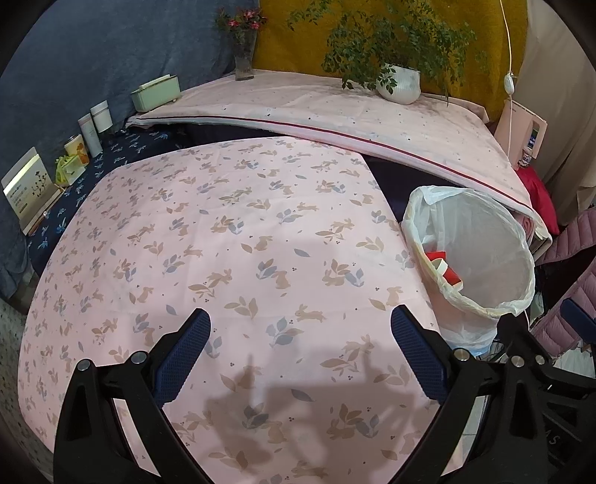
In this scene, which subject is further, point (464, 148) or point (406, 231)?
point (464, 148)

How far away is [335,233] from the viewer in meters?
0.28

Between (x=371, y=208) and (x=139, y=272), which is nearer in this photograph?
(x=139, y=272)

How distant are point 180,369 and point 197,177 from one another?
1.232 feet

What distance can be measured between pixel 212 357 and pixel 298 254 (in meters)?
0.15

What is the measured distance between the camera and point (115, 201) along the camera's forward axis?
0.36 meters

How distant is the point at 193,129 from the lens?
722 millimetres

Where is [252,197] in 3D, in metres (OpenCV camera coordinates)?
(-0.069, -0.065, 0.333)

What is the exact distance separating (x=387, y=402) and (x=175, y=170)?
1.620 feet

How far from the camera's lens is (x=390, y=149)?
1.301ft

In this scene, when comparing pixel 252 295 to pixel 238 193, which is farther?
pixel 238 193

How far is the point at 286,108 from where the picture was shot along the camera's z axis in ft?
1.58

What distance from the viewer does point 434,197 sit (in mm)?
322

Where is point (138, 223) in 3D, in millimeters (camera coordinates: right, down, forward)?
(-260, -29, 305)

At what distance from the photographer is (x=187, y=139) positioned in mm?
728

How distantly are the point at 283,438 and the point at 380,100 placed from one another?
33.33 inches

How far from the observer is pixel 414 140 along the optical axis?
16.13 inches

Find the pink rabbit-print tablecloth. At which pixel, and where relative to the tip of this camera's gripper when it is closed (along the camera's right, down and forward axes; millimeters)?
(224,242), offset (-93, -33, 147)
